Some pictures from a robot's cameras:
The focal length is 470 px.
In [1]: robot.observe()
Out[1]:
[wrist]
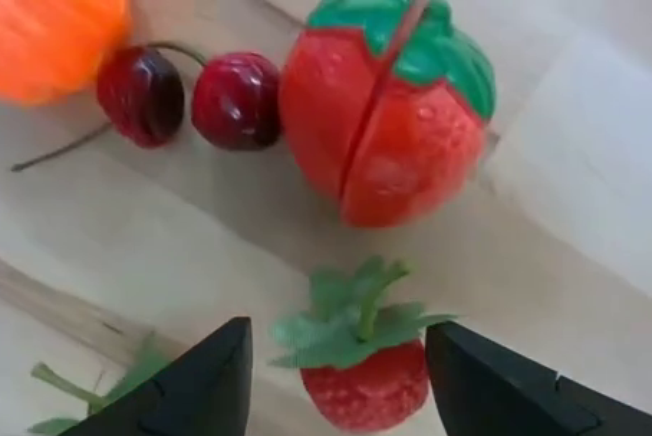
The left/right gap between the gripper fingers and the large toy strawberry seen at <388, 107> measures 4 mm right.
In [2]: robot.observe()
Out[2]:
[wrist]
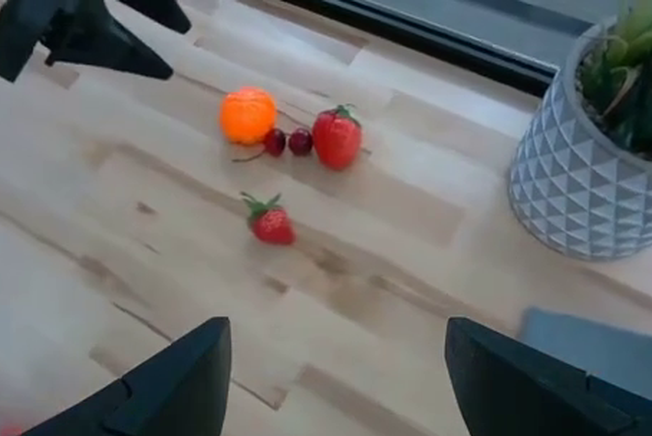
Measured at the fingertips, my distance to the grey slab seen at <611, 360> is 302 mm.
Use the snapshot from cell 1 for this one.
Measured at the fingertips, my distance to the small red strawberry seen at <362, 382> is 13 mm.
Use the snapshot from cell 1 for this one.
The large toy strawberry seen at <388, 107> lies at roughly 81 mm from the camera.
